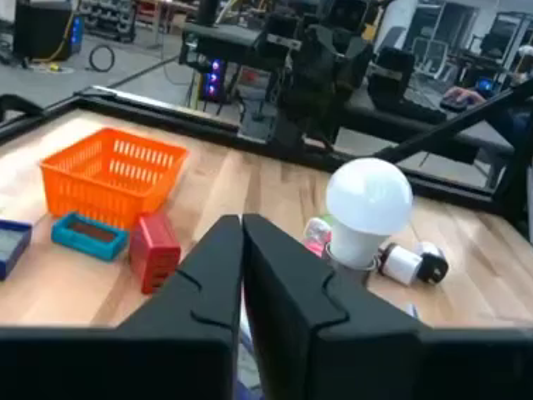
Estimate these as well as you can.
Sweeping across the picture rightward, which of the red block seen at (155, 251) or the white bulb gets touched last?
the white bulb
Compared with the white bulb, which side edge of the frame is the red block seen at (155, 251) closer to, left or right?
left
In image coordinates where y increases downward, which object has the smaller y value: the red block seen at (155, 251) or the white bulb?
the white bulb
